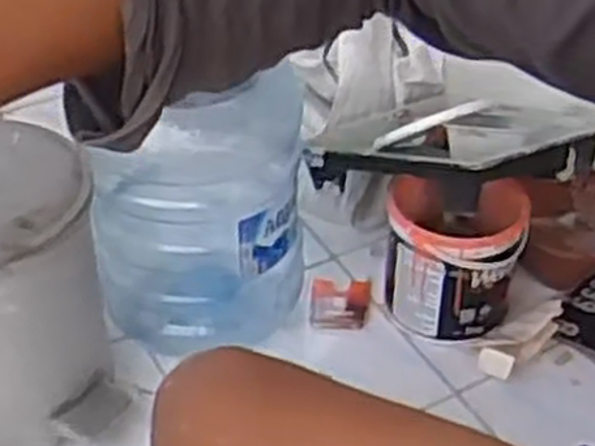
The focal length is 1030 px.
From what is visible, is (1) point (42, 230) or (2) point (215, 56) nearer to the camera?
(2) point (215, 56)

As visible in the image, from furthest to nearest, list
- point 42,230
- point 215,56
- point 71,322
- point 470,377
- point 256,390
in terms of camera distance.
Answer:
1. point 470,377
2. point 71,322
3. point 42,230
4. point 256,390
5. point 215,56

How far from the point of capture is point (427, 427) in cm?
64.0

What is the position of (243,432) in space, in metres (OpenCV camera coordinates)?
(-0.032, 0.124, 0.618)

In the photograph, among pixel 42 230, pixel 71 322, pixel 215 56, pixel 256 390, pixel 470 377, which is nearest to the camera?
pixel 215 56

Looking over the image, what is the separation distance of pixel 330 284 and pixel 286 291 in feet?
0.39

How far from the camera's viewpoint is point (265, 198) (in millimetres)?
1288

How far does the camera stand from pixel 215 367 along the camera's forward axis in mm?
644

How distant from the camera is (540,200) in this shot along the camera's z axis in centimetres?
152.0

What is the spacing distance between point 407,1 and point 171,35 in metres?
0.11

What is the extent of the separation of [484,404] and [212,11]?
0.97 meters

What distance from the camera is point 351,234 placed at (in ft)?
5.06

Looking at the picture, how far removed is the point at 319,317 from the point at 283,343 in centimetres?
6.7

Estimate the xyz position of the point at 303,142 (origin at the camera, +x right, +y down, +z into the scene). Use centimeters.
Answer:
(0.8, -10.7, 138.1)

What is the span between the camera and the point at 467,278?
1301mm

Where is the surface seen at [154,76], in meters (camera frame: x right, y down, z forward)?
(-0.053, -0.055, 0.392)

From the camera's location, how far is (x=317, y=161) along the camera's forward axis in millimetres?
1319

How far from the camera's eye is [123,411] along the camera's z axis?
124.6 cm

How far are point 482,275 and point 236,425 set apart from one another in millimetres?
733

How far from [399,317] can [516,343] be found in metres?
0.16

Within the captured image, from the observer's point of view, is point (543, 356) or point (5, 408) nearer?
point (5, 408)

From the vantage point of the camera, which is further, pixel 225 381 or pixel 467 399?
pixel 467 399

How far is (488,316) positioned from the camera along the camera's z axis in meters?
1.35
